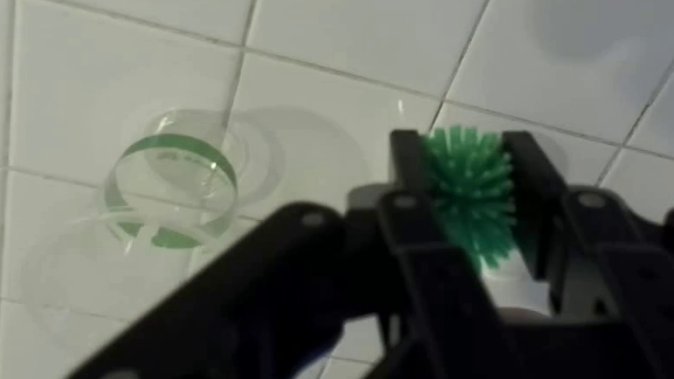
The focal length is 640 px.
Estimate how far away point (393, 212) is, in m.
0.124
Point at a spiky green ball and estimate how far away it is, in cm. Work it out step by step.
Location: (469, 159)
Edges: (463, 127), (483, 263)
Span in the image = √((483 − 463)² + (263 − 127)²) = 137 px
True span ≈ 3.5 cm
Depth = focal length × true span ÷ span in the image = 640 × 3.5 ÷ 137 = 16.4 cm
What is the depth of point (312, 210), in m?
0.121
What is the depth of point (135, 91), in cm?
34.1
